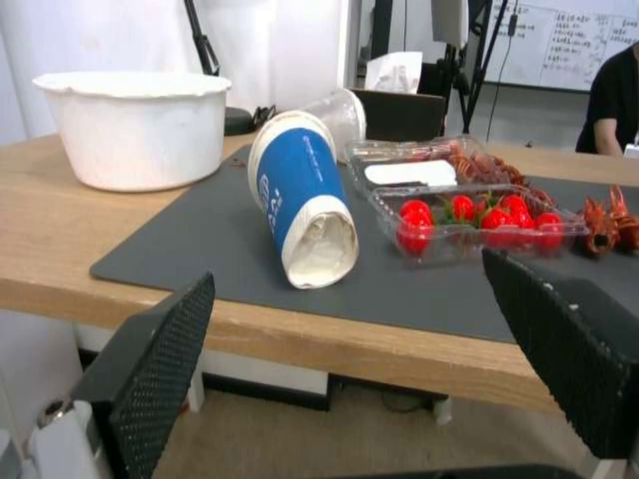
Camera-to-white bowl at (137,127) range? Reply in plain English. The white bowl at (137,127) is at a depth of 36.1 cm.
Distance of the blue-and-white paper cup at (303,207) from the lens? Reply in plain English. The image puts the blue-and-white paper cup at (303,207) at a depth of 23.8 cm.
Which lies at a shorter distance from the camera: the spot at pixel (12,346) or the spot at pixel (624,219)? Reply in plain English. Of the spot at pixel (12,346) and the spot at pixel (624,219), the camera is closer to the spot at pixel (624,219).
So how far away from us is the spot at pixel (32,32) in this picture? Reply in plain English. The distance between the lens and the spot at pixel (32,32) is 84.7 cm.
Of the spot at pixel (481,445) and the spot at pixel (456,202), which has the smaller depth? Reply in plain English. Of the two, the spot at pixel (481,445) and the spot at pixel (456,202), the one nearest the camera is the spot at pixel (456,202).
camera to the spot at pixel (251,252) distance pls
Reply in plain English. From the viewpoint of this photo, the spot at pixel (251,252) is 29.9 cm away.
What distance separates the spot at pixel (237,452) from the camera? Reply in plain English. The spot at pixel (237,452) sits 103.1 cm from the camera.
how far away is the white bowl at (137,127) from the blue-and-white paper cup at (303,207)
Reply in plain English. The blue-and-white paper cup at (303,207) and the white bowl at (137,127) are 24.2 cm apart.
